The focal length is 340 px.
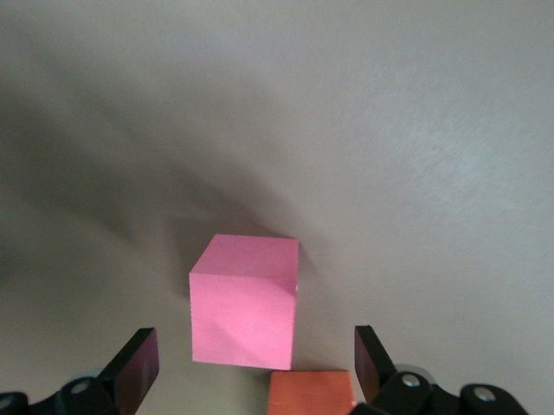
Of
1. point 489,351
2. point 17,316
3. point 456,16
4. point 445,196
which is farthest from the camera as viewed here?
point 17,316

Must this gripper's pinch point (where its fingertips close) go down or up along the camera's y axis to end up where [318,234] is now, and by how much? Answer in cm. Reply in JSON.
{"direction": "up", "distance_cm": 4.2}

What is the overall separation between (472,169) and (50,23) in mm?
276

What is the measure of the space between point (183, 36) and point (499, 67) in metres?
0.19

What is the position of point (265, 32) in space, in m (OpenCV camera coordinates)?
(-0.008, -0.105, 0.197)

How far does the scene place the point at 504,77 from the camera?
193mm

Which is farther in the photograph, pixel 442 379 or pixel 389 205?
pixel 442 379

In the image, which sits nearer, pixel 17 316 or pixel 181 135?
pixel 181 135

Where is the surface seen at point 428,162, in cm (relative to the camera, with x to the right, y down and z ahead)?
(9.4, -2.9, 21.0)

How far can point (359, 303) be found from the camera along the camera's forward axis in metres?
0.24

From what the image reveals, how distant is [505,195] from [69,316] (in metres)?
0.33

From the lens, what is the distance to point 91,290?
0.840 ft

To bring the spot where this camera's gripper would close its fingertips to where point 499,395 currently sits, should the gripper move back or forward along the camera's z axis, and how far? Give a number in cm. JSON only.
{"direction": "back", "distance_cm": 7.1}

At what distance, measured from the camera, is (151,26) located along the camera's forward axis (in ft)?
0.66

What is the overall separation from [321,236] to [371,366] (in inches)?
4.58

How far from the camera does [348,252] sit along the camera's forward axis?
231 mm

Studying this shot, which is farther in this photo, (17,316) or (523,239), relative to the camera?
(17,316)

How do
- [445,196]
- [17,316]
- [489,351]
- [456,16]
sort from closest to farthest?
[456,16]
[445,196]
[489,351]
[17,316]

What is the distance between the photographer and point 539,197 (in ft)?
0.69

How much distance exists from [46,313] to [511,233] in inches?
13.72

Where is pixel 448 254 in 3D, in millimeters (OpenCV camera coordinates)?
(115, 31, 225)

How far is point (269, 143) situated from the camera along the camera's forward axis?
0.21 metres

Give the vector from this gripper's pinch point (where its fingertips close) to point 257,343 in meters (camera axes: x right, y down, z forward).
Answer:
(-0.001, 0.015, 0.021)

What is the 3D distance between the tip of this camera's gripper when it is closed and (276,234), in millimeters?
80

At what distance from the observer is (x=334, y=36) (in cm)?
19.5

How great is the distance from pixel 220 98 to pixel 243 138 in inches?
1.13

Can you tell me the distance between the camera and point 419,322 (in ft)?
0.79
